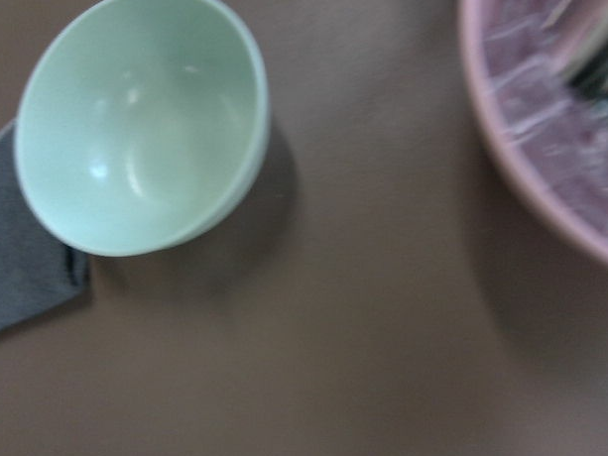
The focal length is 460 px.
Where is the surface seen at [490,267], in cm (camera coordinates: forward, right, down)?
(25.4, 10.3, 2.2)

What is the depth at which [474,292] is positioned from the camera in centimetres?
25.4

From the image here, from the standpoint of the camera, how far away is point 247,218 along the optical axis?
28.7 centimetres

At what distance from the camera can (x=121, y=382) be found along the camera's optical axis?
0.299 meters

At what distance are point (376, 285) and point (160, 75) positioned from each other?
0.191 meters

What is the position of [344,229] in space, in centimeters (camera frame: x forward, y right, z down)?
(27.3, 2.4, 0.1)

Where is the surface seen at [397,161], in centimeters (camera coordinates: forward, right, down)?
(27.2, 5.5, -4.0)

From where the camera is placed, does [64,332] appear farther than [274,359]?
Yes

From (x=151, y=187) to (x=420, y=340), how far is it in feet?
0.629

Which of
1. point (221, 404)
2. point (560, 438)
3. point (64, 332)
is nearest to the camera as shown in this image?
point (560, 438)

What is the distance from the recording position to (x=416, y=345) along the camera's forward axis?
0.844 feet

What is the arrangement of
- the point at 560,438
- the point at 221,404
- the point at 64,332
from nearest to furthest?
the point at 560,438 → the point at 221,404 → the point at 64,332

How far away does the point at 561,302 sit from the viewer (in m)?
0.244

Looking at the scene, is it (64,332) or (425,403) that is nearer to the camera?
(425,403)

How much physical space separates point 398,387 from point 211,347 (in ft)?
0.376

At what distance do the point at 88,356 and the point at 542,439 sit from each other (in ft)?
0.914

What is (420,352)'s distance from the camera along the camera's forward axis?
0.841ft

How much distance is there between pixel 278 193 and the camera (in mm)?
285

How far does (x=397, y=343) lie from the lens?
259 millimetres

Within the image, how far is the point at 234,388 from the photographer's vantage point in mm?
278

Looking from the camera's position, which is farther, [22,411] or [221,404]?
[22,411]

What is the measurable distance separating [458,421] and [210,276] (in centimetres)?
16.7

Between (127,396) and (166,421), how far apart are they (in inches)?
1.26
